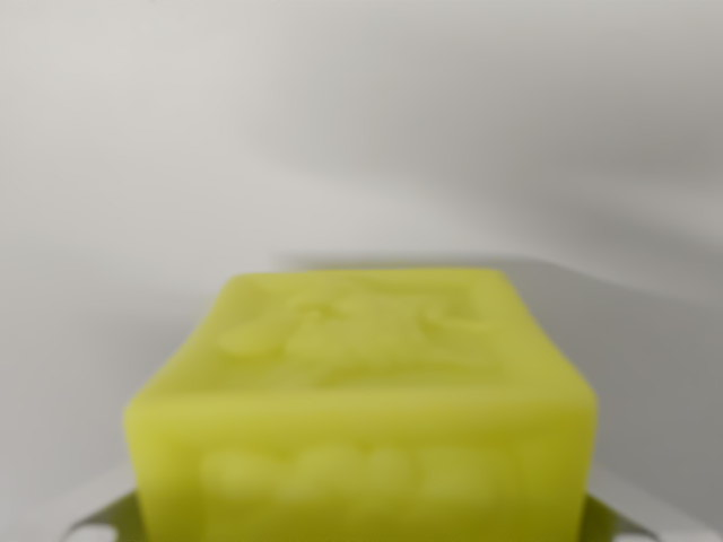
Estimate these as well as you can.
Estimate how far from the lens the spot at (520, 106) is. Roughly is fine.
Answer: About 12 centimetres.
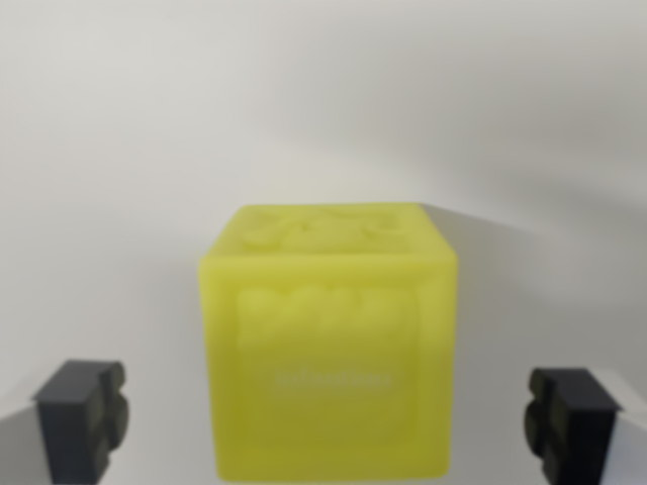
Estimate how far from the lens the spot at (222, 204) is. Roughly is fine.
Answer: About 15 centimetres.
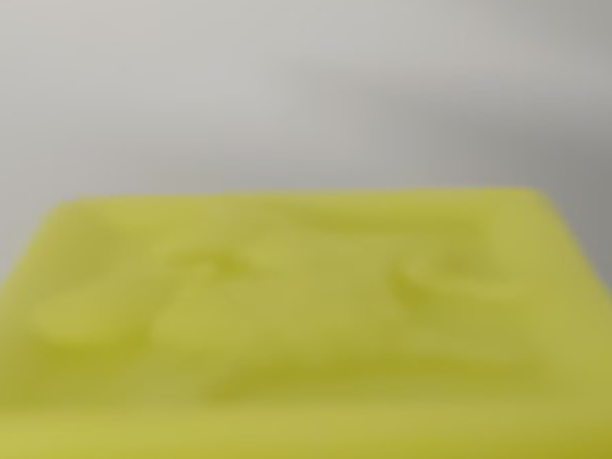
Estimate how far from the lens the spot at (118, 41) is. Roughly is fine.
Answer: About 22 centimetres.
